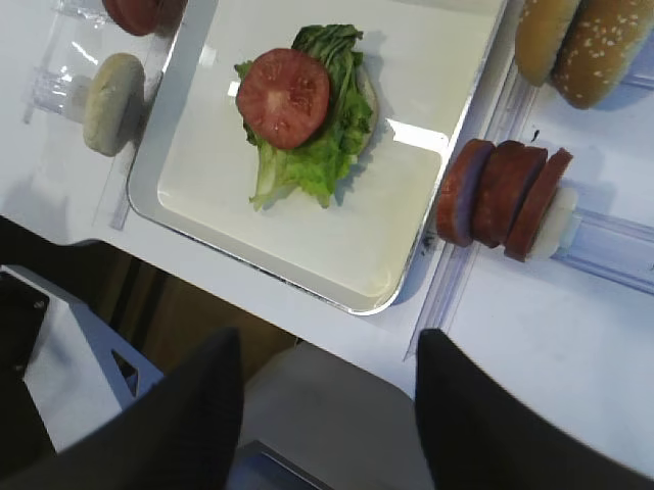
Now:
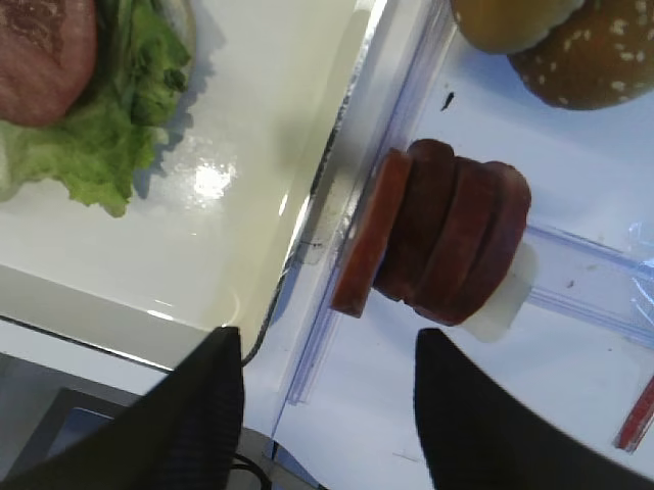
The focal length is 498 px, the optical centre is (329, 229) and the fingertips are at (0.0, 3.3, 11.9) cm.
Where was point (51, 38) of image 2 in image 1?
[308, 104]
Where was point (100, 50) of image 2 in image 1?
[329, 109]
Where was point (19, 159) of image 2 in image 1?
[281, 173]
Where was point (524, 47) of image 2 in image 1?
[549, 69]
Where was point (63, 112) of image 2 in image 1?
[307, 137]
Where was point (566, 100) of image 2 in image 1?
[580, 95]
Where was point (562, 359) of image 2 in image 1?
out of view
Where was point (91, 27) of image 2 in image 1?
[326, 98]
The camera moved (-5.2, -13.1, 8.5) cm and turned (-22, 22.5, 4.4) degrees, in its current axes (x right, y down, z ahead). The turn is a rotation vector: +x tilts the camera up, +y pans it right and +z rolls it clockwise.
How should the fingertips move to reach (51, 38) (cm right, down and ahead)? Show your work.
Same point in image 1: (308, 104)
Lens distortion: small
With the camera's turn undone = (308, 104) rotated by (22, -22.5, -4.4) degrees = (43, -157)
Shift in y = -157 − 38 = -195 px
Pixels from centre = -157 − 229 = -386 px
Depth = (focal length × move down − pixels from centre × move ahead) ÷ shift = (498 × (-13.1) − (-386) × 8.5) ÷ (-195) = (-6523.8 − (-3281)) ÷ (-195) = -3242.8 ÷ (-195) = 16.6 cm
Right of the camera = (x − centre x) × depth ÷ focal length = (51 − 329) × 16.6 ÷ 498 = -9.3 cm
Down from the camera = (y − centre y) × depth ÷ focal length = (38 − 229) × 16.6 ÷ 498 = -6.4 cm
Offset = (right, down, depth) − fingertips = (-9.3, -6.4, 16.6) − (0.0, 3.3, 11.9) = (-9.3, -9.7, 4.7) cm
Between the fingers? no
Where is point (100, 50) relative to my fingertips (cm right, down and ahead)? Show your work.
Same point in image 1: (329, 109)
Lens distortion: small
With the camera's turn undone = (329, 109) rotated by (22, -22.5, -4.4) degrees = (76, -146)
Shift in y = -146 − 50 = -196 px
Pixels from centre = -146 − 229 = -375 px
Depth = (focal length × move down − pixels from centre × move ahead) ÷ shift = (498 × (-13.1) − (-375) × 8.5) ÷ (-196) = (-6523.8 − (-3187.5)) ÷ (-196) = -3336.3 ÷ (-196) = 17.0 cm
Right of the camera = (x − centre x) × depth ÷ focal length = (100 − 329) × 17.0 ÷ 498 = -7.8 cm
Down from the camera = (y − centre y) × depth ÷ focal length = (50 − 229) × 17.0 ÷ 498 = -6.1 cm
Offset = (right, down, depth) − fingertips = (-7.8, -6.1, 17.0) − (0.0, 3.3, 11.9) = (-7.8, -9.4, 5.1) cm
Between the fingers? no
